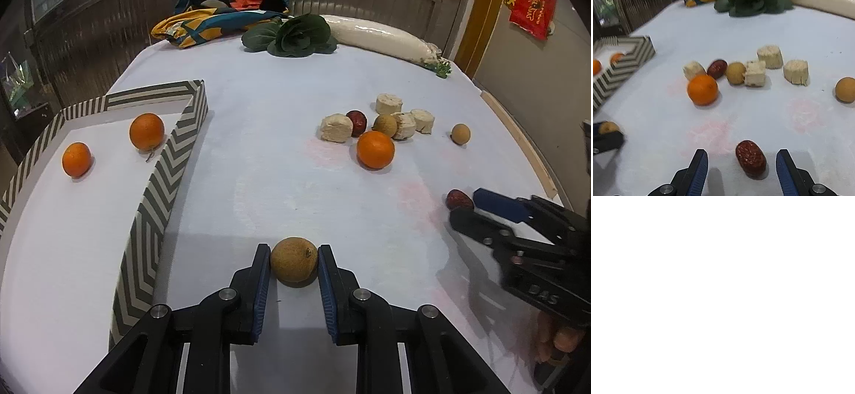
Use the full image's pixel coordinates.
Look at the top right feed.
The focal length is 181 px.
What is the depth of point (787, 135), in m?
0.153
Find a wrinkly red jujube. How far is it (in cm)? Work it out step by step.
Location: (751, 158)
Edges: (740, 142), (762, 173)
Span in pixels = sqrt((762 - 740)**2 + (173 - 142)**2) = 38 px
Actual span ~ 2.8 cm
Depth = focal length * actual span / span in pixels = 181 * 2.8 / 38 = 13.3 cm
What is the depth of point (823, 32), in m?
0.275
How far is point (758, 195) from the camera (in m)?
0.121
